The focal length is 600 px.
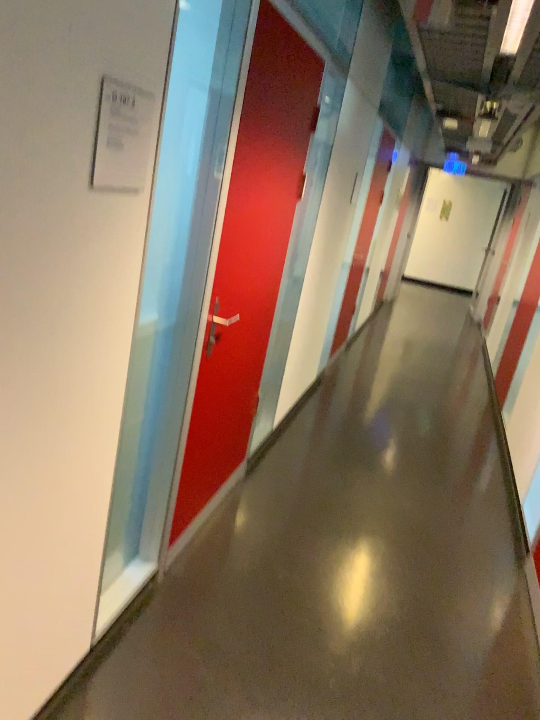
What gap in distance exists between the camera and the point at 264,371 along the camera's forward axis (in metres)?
3.24

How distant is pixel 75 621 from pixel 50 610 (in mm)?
210

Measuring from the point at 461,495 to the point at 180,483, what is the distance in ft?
6.31

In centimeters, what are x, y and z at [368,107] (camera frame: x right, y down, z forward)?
(69, -169, 414)

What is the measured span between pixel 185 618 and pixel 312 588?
1.87 ft

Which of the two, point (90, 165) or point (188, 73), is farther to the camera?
point (188, 73)

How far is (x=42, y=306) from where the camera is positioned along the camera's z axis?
1189 mm

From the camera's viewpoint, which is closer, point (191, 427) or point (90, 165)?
point (90, 165)

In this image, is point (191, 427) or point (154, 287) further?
point (191, 427)

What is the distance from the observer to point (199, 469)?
2547 millimetres

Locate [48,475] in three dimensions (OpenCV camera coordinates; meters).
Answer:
(-0.51, 0.28, 1.38)

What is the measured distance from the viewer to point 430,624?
243 centimetres

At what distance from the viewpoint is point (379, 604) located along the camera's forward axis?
2.48 meters

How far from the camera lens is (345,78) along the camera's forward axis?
3.51 meters

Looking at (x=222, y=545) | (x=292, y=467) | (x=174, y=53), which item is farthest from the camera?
(x=292, y=467)

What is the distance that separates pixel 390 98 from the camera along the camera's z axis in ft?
14.3

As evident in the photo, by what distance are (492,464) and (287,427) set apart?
1407 mm

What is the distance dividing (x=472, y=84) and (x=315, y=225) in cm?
134

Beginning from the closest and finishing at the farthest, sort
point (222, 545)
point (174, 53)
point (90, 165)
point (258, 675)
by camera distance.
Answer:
1. point (90, 165)
2. point (174, 53)
3. point (258, 675)
4. point (222, 545)

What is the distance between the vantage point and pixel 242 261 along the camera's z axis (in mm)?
2340

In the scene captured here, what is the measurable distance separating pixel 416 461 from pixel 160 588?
7.00ft

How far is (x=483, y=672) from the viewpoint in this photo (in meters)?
2.24

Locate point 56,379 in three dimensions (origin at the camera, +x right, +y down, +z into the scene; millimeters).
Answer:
(-465, 60, 1308)
